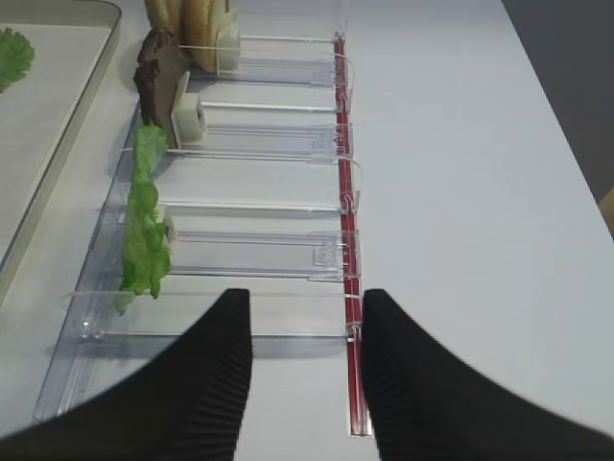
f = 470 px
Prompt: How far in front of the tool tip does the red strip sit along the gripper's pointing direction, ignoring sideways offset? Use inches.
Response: around 4.3 inches

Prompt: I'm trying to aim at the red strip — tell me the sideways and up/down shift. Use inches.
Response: 1.2 inches to the right / 5.5 inches down

